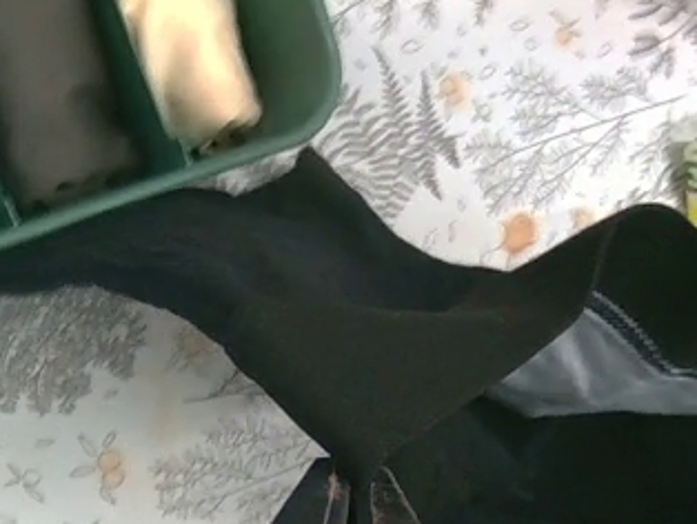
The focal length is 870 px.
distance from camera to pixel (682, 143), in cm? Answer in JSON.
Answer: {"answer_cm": 51.1}
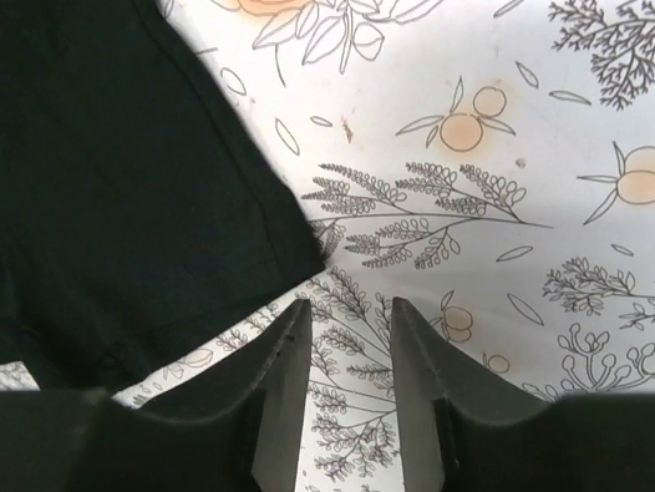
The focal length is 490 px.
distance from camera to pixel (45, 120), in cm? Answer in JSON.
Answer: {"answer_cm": 19.6}
